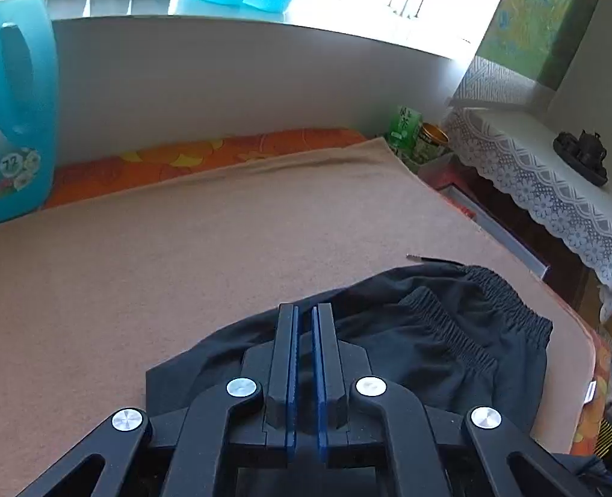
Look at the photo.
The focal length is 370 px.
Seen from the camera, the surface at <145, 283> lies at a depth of 30.0 cm.
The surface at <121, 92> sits 36.4 cm from the camera.
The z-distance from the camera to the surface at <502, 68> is 92.0 cm.
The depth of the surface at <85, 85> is 32.6 cm.
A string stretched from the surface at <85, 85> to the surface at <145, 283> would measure 23.2 cm.
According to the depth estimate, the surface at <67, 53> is 28.4 cm from the camera.
